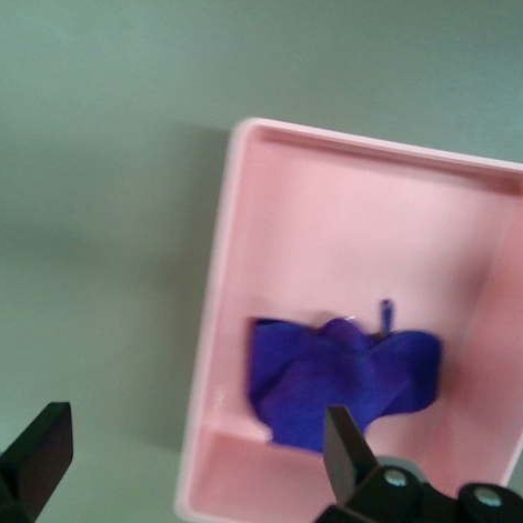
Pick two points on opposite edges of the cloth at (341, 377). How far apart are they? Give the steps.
Physical span ~ 18.1 cm
Opposite edges: (246, 391), (440, 363)
Span in the image = sqrt((440 - 246)**2 + (391 - 363)**2) = 196 px
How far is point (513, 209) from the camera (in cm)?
35.5
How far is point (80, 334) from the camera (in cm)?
42.9
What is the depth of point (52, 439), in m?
0.134
